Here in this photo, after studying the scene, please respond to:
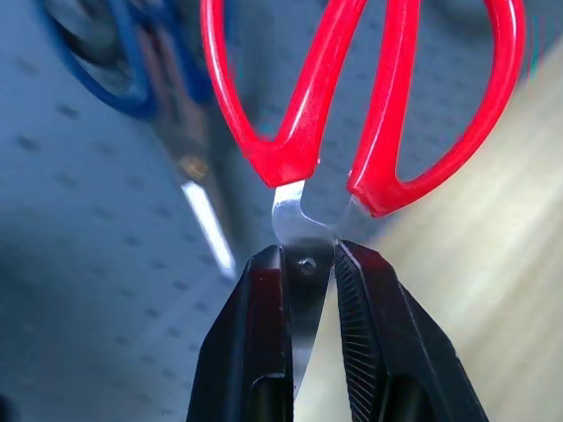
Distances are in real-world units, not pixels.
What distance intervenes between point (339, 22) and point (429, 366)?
0.074m

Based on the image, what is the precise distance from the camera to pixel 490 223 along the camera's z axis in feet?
1.022

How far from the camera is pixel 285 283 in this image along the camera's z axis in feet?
0.252

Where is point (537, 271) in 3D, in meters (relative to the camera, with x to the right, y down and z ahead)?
(0.178, 0.042, 0.270)

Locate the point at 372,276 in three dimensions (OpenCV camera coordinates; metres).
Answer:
(0.018, 0.013, 0.077)

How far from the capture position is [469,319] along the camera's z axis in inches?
10.57

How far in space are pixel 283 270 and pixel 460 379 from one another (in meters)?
0.037

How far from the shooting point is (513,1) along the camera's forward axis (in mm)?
90

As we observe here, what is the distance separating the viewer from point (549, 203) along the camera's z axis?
30.1 cm

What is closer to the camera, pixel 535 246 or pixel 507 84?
pixel 507 84

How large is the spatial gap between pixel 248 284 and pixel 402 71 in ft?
0.194

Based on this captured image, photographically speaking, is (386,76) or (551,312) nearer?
(386,76)

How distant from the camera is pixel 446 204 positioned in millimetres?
338

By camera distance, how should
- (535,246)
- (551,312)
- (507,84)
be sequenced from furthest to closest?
(535,246) → (551,312) → (507,84)

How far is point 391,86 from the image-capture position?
0.297 feet

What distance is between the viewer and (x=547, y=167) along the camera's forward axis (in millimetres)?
323

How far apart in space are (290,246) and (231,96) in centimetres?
4.0

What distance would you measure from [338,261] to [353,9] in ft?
0.194

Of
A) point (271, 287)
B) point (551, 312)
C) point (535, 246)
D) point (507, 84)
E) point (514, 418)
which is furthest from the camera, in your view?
point (535, 246)

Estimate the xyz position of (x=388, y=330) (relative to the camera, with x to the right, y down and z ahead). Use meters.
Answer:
(0.018, 0.020, 0.066)

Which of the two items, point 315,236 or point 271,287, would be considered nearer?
point 271,287

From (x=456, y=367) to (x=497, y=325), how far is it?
232mm

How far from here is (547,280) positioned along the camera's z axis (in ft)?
0.865
